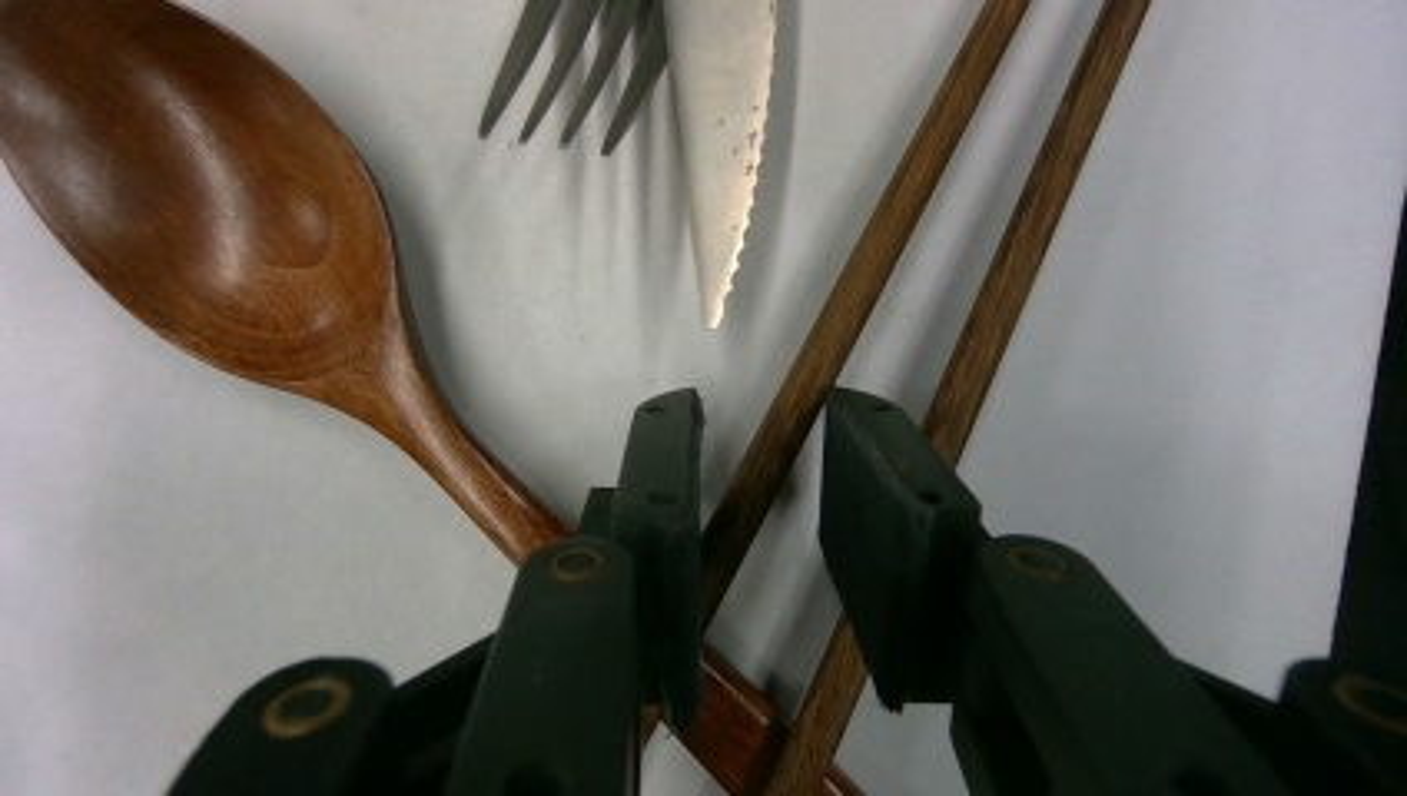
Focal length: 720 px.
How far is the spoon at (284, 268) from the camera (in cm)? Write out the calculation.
Physical span ~ 3.7 cm
Opposite edges: (197, 356), (371, 182)
Apparent span = sqrt((371 - 197)**2 + (356 - 182)**2) = 246 px
Distance from the camera = focal length * physical span / apparent span = 720 * 3.7 / 246 = 10.8 cm
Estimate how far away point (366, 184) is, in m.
0.105
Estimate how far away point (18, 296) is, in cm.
11.7
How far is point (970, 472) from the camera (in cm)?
11.8
